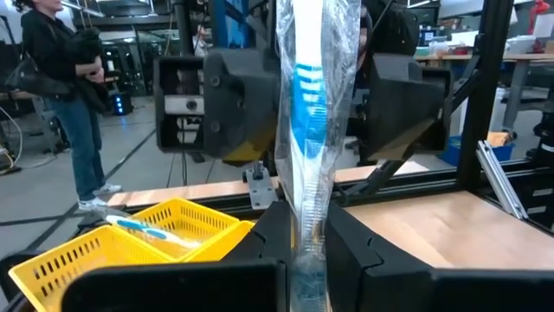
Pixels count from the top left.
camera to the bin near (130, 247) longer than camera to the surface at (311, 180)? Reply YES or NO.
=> YES.
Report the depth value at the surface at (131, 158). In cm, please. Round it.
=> 334 centimeters.
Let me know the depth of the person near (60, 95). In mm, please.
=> 1861 millimeters.
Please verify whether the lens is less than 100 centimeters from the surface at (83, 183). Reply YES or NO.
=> NO.
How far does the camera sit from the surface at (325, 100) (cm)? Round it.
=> 9 centimeters.
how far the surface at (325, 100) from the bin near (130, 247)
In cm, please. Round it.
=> 37 centimeters.
